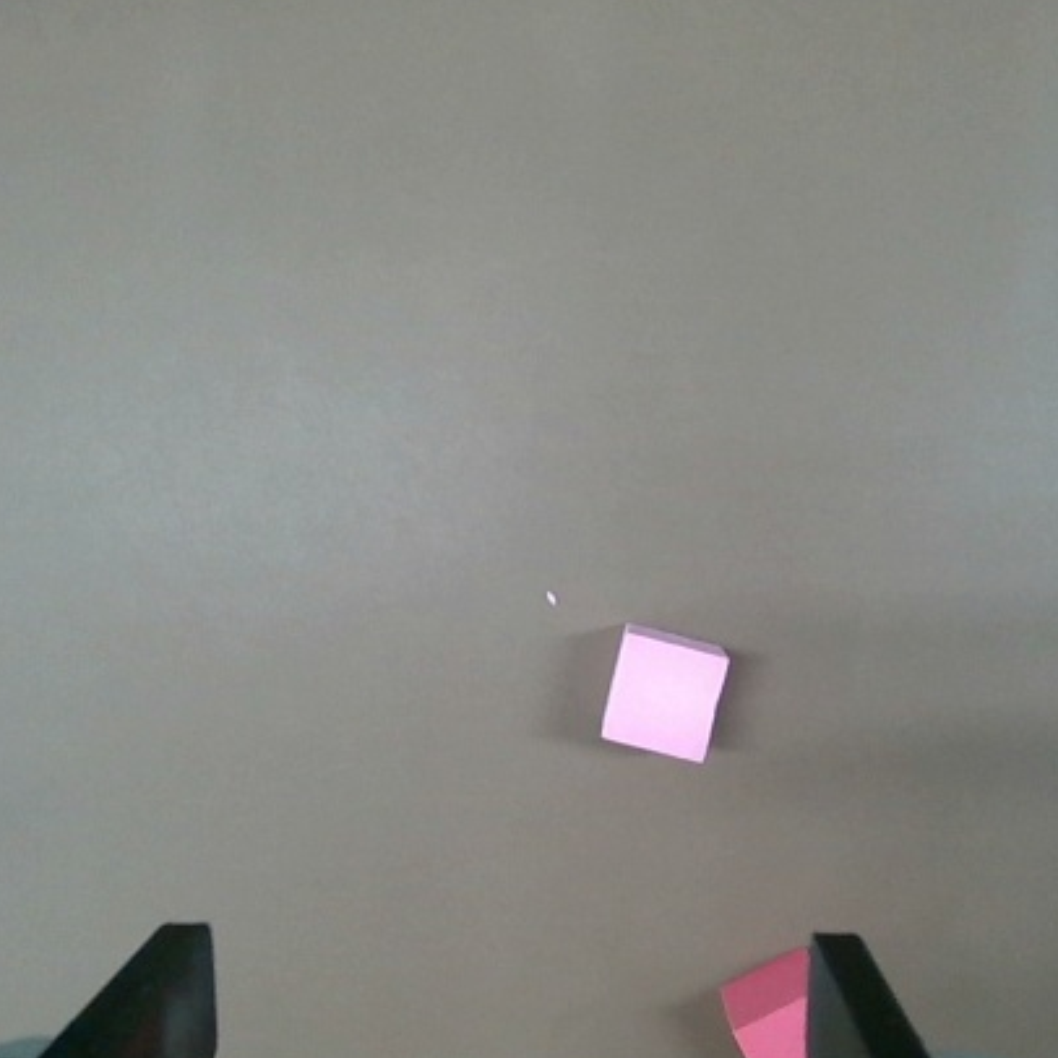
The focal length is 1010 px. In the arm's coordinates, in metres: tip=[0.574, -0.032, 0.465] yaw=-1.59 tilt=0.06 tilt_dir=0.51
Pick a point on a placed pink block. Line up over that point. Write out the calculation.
Placed pink block: pixel (668, 676)
Going straight down, the gripper lands at: (585, 677)
Offset right in the image ≈ 0.049 m
Offset up in the image ≈ 0.006 m
Image right, in the arm's axes = (cos(yaw), sin(yaw)) = (cos(-1.59), sin(-1.59)) = (-0.019, -1.000)
Image up, in the arm's axes = (-sin(yaw), cos(yaw)) = (1.000, -0.019)
Move = offset right × image right + offset up × image up = 0.049 × (-0.019, -1.000) + 0.006 × (1.000, -0.019) = (0.005, -0.049) m
Goal = tip + move = (0.574, -0.032) + (0.005, -0.049) = (0.579, -0.081) m
Length of the move = √(0.005² + (-0.049)²) = 0.049 m
Already lined up (within 0.02 m)? 0.049 ≥ 0.02, so no
